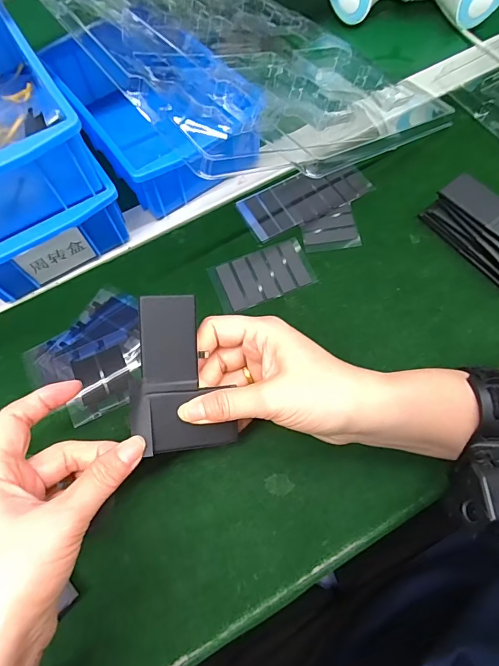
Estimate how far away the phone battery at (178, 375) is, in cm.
24.3
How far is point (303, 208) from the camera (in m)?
0.374
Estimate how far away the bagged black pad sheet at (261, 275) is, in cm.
34.8
